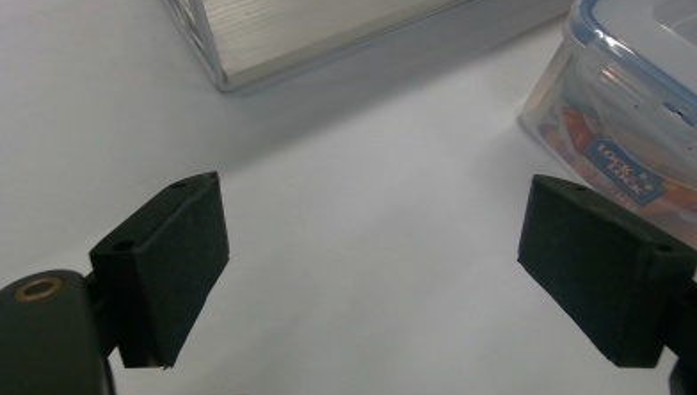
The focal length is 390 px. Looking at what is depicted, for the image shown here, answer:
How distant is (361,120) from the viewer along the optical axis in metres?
0.210

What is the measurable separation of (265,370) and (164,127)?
131mm

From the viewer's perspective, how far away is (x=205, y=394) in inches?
5.45

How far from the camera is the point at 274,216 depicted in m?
0.177

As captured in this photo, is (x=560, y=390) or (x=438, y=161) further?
(x=438, y=161)

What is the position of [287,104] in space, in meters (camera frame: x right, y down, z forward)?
(-0.034, -0.051, 0.212)

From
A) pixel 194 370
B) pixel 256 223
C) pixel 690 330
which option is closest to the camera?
pixel 690 330

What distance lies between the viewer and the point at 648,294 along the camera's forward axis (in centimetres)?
7.0

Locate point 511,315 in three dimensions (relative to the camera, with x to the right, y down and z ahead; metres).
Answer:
(0.068, 0.050, 0.161)

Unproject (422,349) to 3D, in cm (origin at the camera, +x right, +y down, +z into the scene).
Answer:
(2.9, 6.0, 15.1)

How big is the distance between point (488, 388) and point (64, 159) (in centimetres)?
21.4

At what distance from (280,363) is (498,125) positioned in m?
0.166

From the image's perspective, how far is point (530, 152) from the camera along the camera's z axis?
20.7 cm

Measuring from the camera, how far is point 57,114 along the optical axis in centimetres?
19.7

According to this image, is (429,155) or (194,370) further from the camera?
(429,155)

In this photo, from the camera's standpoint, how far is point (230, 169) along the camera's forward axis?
18.8 cm

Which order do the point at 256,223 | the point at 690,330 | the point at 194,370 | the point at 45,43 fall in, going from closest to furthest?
the point at 690,330 < the point at 194,370 < the point at 256,223 < the point at 45,43

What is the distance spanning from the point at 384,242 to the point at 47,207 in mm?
152

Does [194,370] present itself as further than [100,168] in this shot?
No

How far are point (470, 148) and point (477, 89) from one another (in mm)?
46

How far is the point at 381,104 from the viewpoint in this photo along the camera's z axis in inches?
8.54

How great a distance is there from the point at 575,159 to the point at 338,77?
0.135m

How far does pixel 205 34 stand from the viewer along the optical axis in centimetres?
19.4
